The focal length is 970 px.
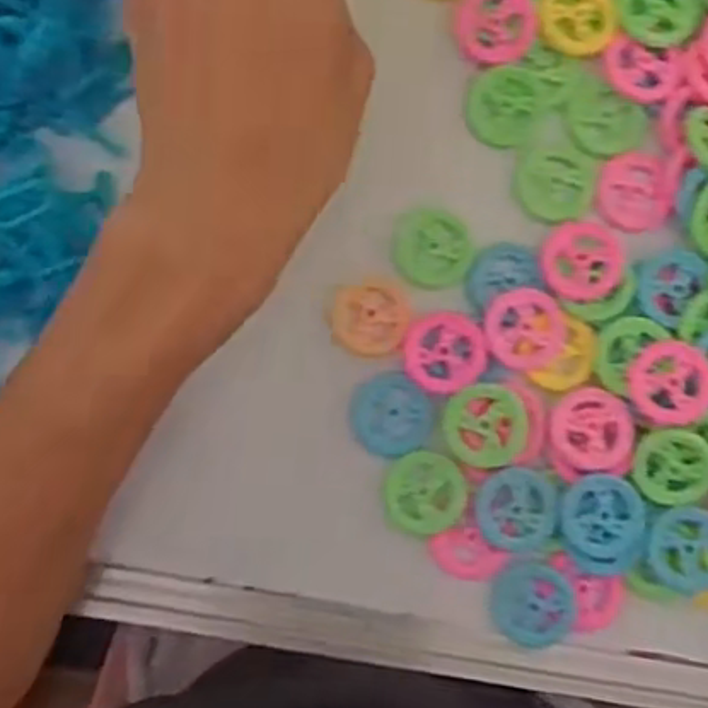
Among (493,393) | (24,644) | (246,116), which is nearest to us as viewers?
(246,116)

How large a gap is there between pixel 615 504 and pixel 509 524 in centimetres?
3.8

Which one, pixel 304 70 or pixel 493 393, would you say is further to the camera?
pixel 493 393

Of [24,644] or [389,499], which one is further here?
[389,499]

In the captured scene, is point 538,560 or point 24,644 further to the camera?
point 538,560

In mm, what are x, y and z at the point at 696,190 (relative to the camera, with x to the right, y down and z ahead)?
(128, -61, 351)

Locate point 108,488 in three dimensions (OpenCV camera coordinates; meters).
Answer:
(-0.075, 0.041, 0.309)

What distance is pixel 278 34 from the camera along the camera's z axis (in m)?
0.27

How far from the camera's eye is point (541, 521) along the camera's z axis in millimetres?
350

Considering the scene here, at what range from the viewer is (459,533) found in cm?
35.2

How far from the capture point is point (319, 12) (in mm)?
279

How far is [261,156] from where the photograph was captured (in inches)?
10.64

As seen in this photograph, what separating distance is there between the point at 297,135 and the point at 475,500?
0.15 m

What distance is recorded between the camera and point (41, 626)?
0.32 metres

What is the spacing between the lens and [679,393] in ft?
1.12

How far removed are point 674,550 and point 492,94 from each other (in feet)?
0.59

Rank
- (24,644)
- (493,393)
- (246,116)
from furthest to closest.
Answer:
(493,393) → (24,644) → (246,116)

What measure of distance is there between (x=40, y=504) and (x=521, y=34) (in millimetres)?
232

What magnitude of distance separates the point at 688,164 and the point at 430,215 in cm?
9.8

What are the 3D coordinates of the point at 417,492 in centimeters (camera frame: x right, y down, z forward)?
(2.3, 4.9, 35.0)

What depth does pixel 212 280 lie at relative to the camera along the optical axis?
27.7 centimetres

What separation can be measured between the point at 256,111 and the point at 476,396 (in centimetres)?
13.5

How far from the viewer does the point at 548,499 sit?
349mm
